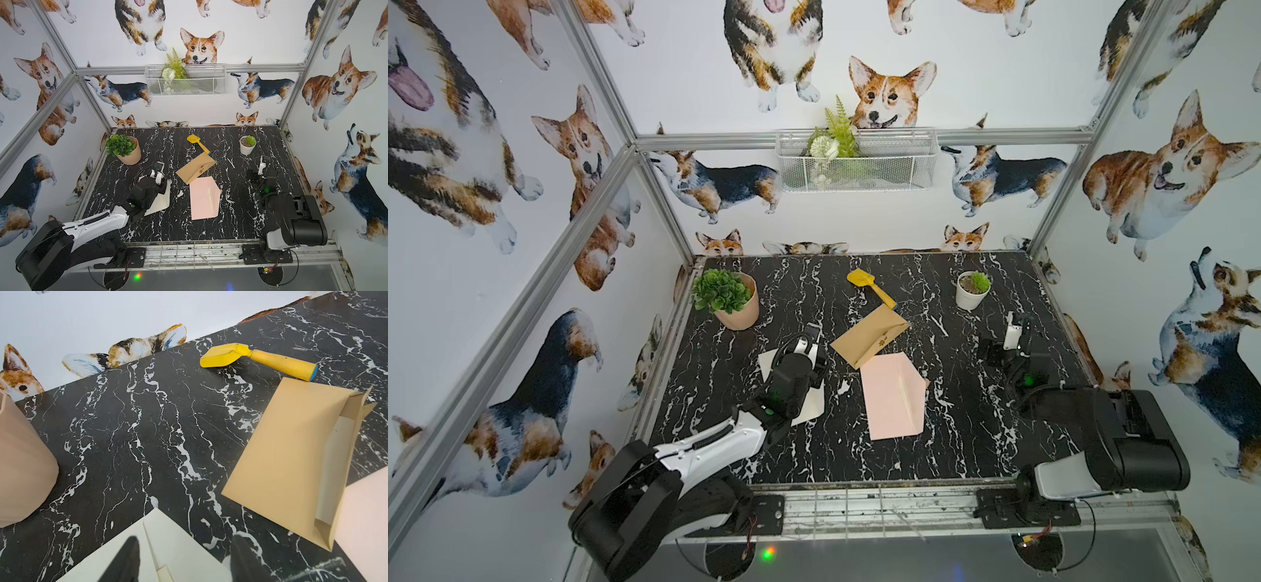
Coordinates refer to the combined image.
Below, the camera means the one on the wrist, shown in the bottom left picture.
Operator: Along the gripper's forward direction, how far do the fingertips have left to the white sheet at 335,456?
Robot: 13.6 cm from the fingertips.
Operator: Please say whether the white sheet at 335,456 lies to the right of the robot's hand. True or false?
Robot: True.
